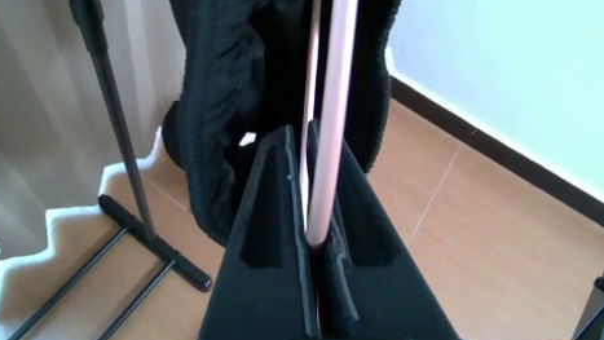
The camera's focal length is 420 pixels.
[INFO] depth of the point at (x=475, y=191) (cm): 139.3
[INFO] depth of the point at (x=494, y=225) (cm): 133.6
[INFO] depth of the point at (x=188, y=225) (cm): 119.3
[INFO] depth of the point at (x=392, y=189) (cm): 135.0
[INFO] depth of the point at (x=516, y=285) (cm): 124.1
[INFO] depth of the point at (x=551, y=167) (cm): 136.4
